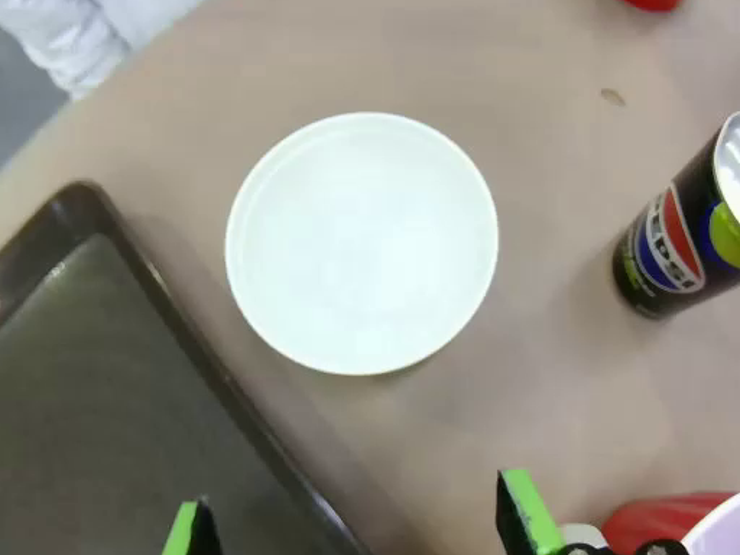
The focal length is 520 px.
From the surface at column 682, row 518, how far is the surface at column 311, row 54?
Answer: approximately 0.297 meters
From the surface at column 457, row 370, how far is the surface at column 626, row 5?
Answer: approximately 0.261 meters
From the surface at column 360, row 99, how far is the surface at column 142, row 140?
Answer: approximately 0.134 meters
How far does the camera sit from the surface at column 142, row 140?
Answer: approximately 0.290 meters
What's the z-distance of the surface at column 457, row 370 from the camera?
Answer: approximately 0.238 meters
